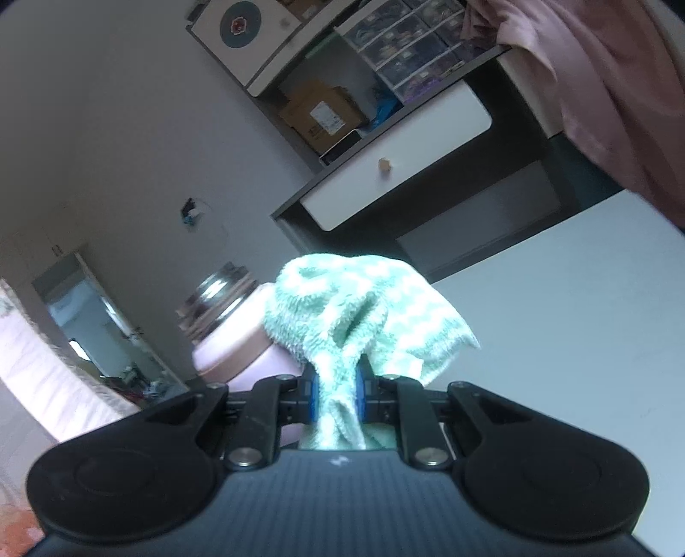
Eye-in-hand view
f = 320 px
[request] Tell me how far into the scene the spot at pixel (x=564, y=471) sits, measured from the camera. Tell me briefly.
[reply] It's 40 mm away.
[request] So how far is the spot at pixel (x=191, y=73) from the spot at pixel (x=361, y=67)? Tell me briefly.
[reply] Roughly 1017 mm in a straight line.
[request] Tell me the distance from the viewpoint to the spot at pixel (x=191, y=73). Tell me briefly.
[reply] Around 1375 mm.
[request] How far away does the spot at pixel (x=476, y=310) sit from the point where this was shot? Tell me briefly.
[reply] 311 mm from the camera.
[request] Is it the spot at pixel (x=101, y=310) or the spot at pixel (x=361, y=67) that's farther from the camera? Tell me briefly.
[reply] The more distant is the spot at pixel (x=101, y=310).
